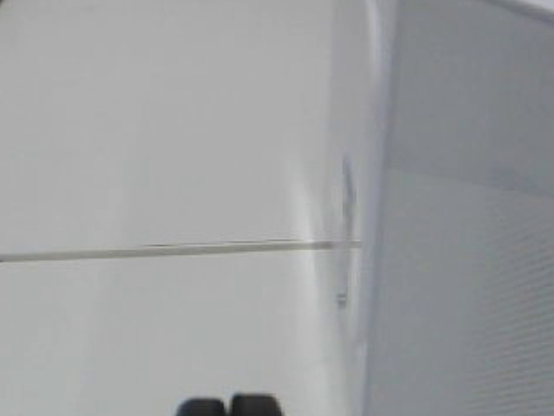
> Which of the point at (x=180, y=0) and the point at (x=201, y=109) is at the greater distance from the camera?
Farther: the point at (x=180, y=0)
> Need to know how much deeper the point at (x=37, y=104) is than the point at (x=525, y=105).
Just about 60.3 cm.
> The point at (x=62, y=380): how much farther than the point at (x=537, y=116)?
About 26.5 cm.
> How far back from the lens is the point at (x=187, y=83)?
Looks like 84.1 cm.
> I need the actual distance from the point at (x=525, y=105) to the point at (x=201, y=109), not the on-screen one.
Roughly 59.1 cm.
